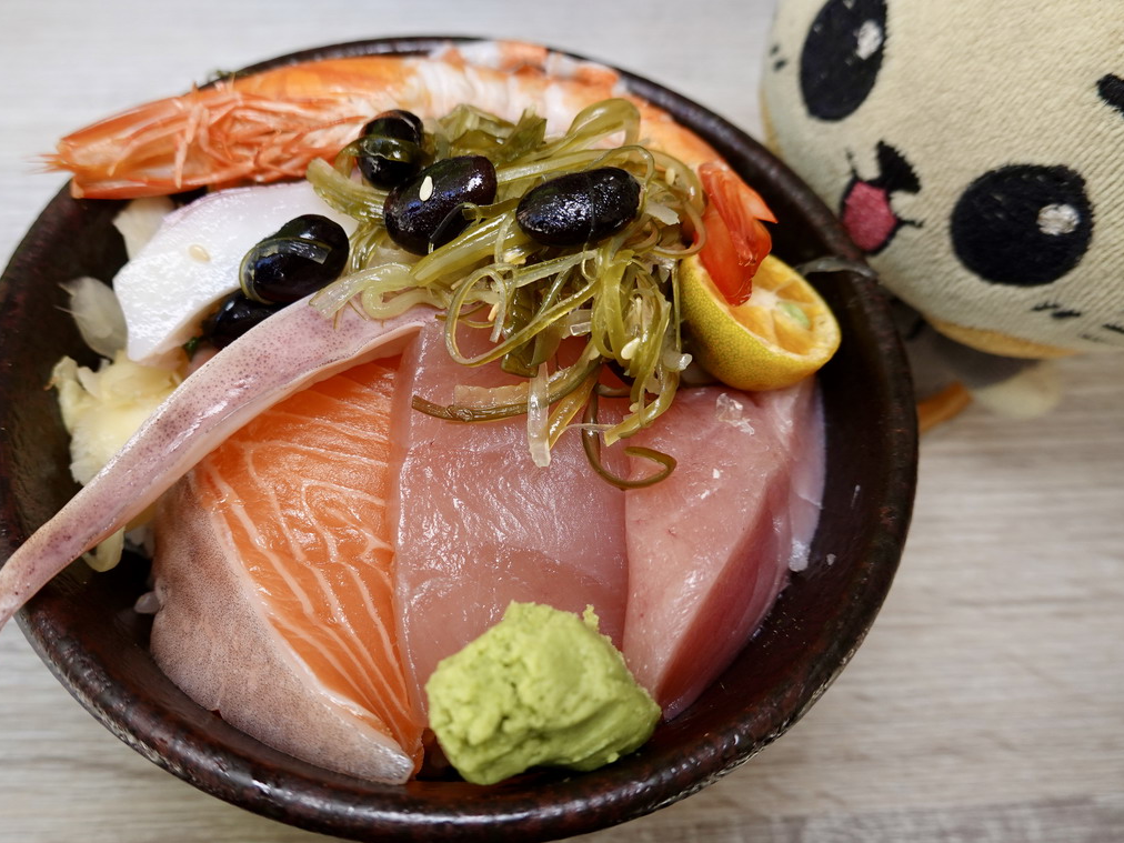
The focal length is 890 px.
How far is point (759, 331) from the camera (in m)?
0.136
